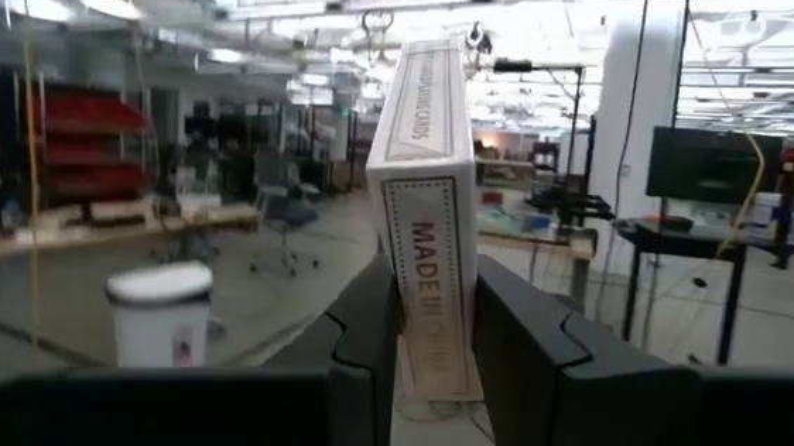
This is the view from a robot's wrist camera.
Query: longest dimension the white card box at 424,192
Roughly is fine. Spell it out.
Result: ten centimetres
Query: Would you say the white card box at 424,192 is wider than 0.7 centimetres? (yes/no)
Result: yes
